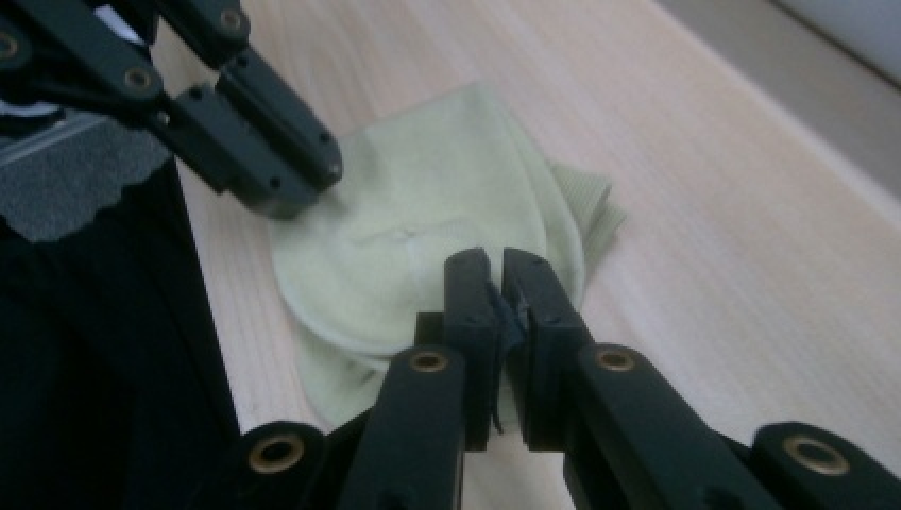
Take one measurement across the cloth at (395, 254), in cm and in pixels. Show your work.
Physical span ≈ 8.8 cm
Endpoints: (287, 306), (574, 170)
Apparent span = √((574 − 287)² + (306 − 170)²) = 318 px
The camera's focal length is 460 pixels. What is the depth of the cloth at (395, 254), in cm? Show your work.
Depth = focal length × physical span ÷ apparent span = 460 × 8.8 ÷ 318 = 12.7 cm
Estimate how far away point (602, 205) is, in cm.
13.9
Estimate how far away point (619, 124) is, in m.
0.158
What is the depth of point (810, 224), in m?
0.134
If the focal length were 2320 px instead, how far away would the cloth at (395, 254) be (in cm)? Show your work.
Depth = focal length × physical span ÷ apparent span = 2320 × 8.8 ÷ 318 = 64.2 cm
